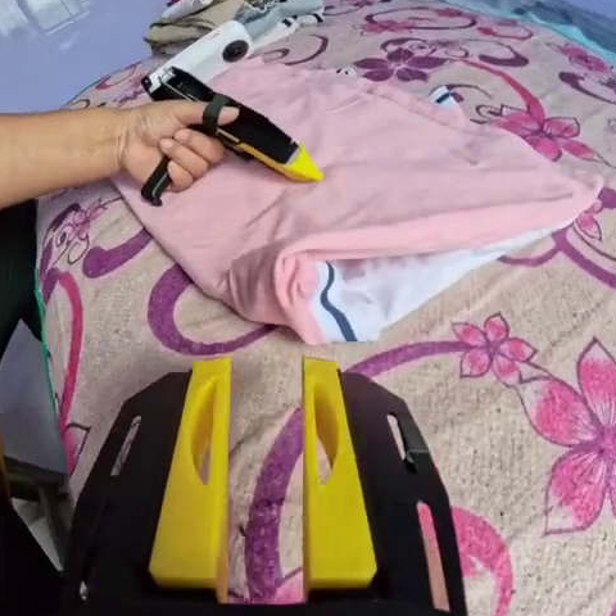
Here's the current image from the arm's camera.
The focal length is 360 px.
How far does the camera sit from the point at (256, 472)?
18.6 centimetres
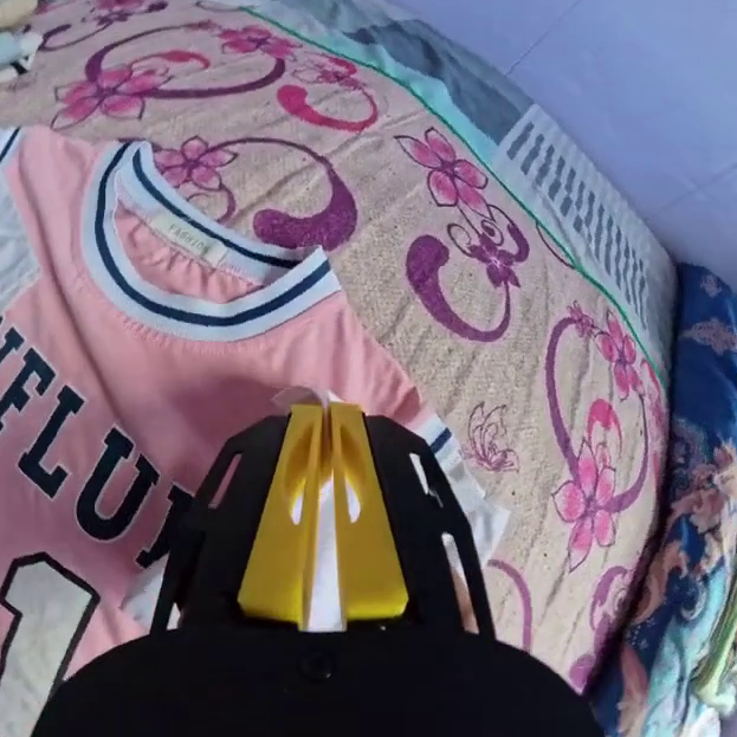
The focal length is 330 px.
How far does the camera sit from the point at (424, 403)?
22.3 centimetres
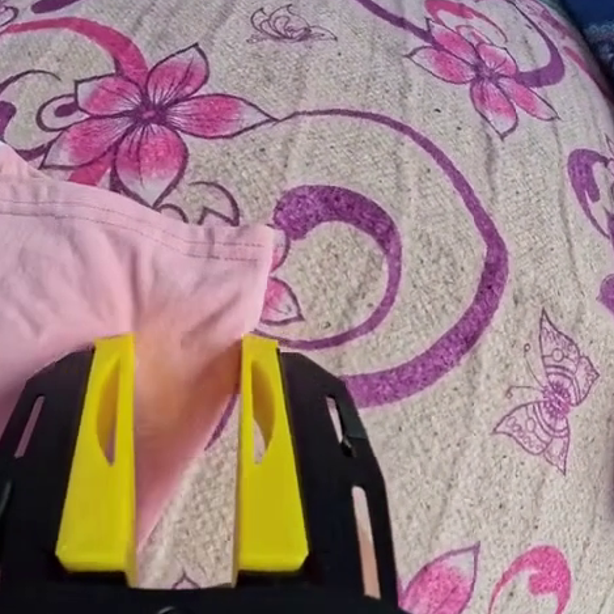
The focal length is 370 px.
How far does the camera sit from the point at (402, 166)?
21.1 centimetres
